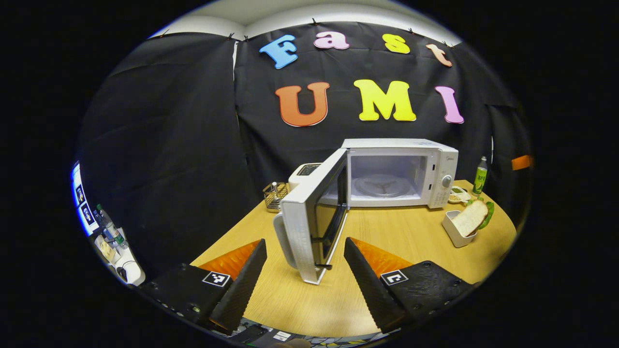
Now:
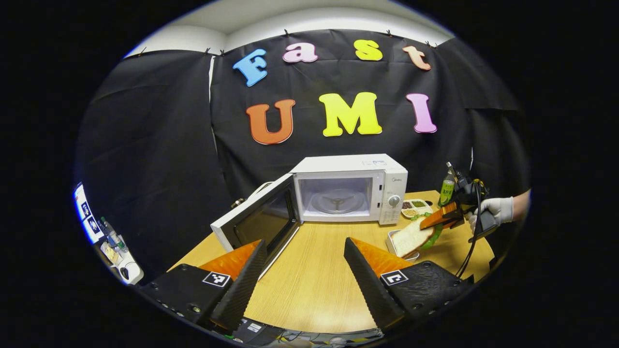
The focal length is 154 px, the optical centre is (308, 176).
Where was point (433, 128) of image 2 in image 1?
[461, 120]
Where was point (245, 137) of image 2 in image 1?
[273, 119]
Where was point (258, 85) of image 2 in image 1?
[288, 68]
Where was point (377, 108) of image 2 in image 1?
[410, 96]
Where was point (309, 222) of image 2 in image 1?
[356, 207]
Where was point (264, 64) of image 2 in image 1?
[294, 48]
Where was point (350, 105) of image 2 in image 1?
[385, 92]
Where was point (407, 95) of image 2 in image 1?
[436, 87]
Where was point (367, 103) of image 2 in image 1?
[401, 91]
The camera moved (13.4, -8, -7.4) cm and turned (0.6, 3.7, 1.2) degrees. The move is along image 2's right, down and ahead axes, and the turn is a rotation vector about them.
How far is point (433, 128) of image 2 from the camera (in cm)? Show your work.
In image 1: (461, 120)
Lens distortion: too large to triangulate
Depth by eye ~ 66.1 cm
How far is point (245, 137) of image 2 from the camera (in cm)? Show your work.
In image 1: (273, 119)
Lens distortion: too large to triangulate
Depth by eye ~ 87.2 cm
